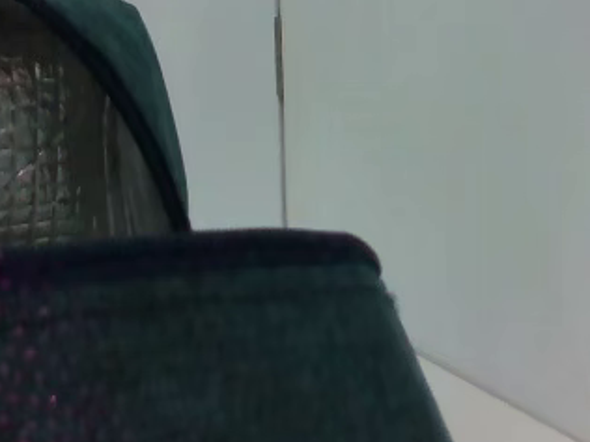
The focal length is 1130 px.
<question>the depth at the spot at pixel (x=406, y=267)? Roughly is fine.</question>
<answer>~53 centimeters.</answer>
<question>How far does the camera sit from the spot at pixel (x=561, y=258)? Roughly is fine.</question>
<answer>~44 centimeters.</answer>
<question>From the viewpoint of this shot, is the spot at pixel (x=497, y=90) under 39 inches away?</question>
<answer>Yes.</answer>
